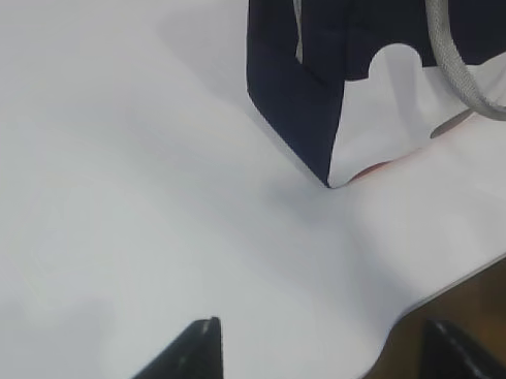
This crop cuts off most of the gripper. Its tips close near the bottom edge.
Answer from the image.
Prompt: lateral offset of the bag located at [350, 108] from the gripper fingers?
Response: Something like 2.6 cm to the right.

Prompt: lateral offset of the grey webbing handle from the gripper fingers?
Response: Something like 9.4 cm to the right.

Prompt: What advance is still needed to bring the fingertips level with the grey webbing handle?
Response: Around 25.4 cm forward.

